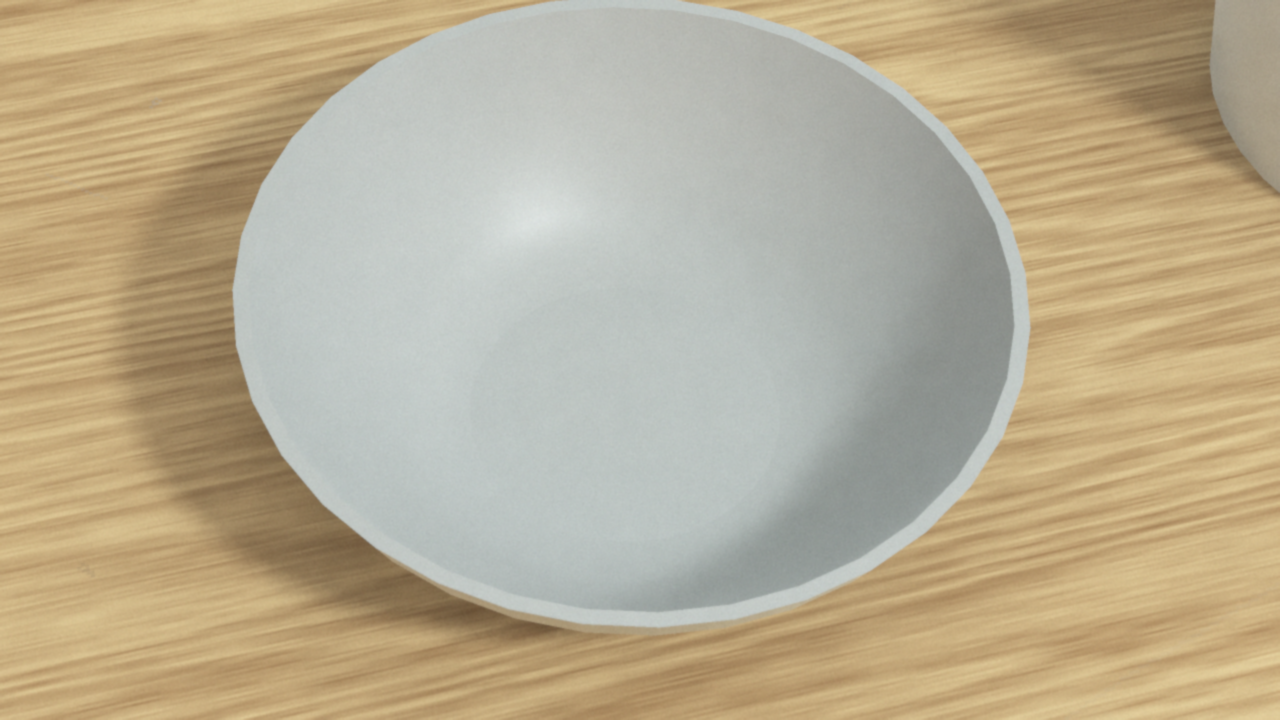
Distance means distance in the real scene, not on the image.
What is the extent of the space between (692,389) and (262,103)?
0.125m

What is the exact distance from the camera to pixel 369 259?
1.629 ft

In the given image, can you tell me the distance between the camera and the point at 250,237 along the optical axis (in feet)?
1.528

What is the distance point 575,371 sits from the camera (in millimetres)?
503

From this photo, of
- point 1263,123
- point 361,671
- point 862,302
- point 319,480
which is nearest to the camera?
point 319,480

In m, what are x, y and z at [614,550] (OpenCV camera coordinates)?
(-0.005, 0.038, 0.477)

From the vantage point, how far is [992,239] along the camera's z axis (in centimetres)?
47.6

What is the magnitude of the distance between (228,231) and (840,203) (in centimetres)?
13.3

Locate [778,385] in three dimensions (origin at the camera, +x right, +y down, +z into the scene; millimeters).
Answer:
(29, 5, 503)

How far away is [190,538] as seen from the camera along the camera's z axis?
47.9cm

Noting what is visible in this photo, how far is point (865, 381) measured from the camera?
0.496 meters

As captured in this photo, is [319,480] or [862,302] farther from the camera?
[862,302]

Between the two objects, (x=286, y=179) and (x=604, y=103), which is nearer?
(x=286, y=179)

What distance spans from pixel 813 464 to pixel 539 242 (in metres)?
0.078

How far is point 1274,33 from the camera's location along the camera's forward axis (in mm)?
512

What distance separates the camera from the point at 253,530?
1.579 ft

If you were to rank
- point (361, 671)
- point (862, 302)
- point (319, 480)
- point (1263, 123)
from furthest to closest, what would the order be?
point (1263, 123)
point (862, 302)
point (361, 671)
point (319, 480)

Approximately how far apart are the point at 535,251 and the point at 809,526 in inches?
3.53

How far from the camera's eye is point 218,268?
1.706ft

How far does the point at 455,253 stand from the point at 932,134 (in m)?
0.103

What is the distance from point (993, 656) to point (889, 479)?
40mm

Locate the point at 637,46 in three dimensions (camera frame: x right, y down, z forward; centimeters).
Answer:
(-0.1, -6.6, 51.1)
